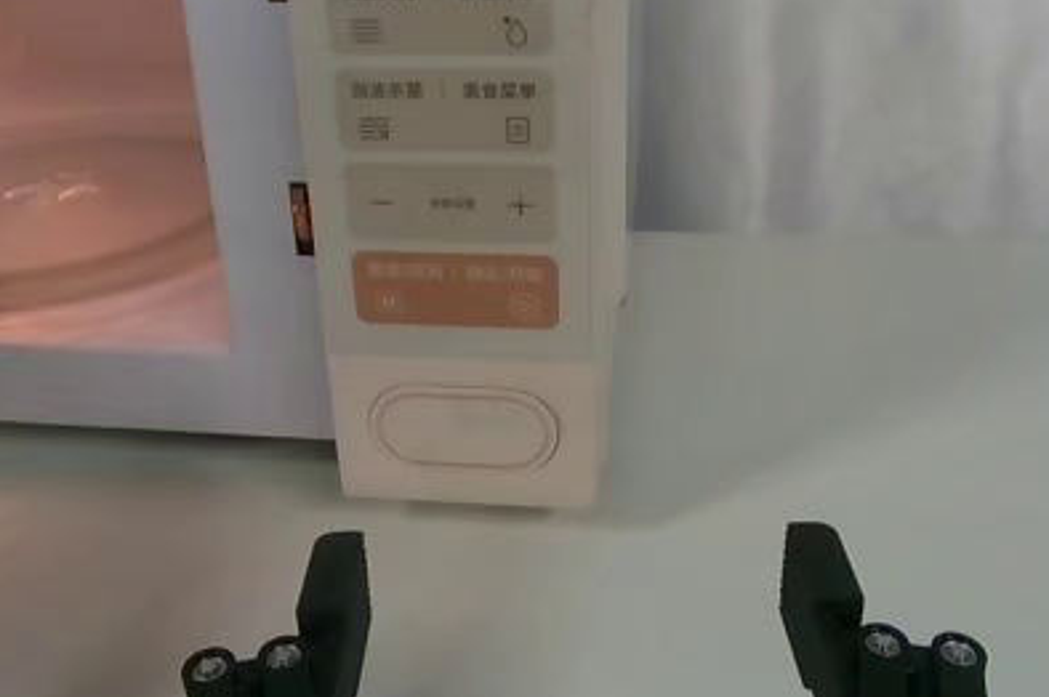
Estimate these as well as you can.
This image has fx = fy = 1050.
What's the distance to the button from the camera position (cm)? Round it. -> The scene depth at the button is 32 cm.
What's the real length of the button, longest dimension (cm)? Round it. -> Measured along its longest side, the button is about 6 cm.
